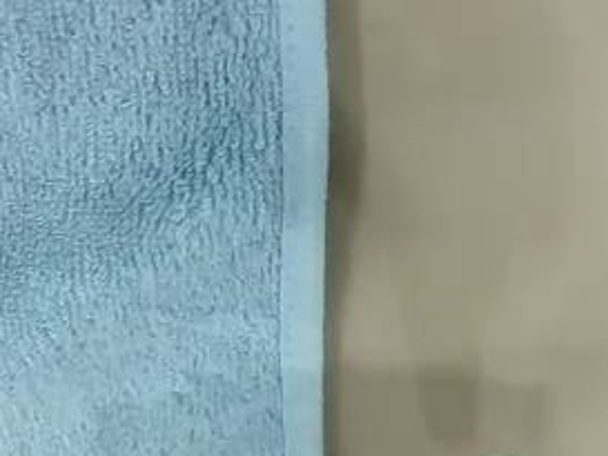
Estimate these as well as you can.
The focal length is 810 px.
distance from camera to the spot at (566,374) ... 6.0 in.
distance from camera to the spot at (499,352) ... 5.9 in.
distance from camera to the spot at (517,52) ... 5.2 in.
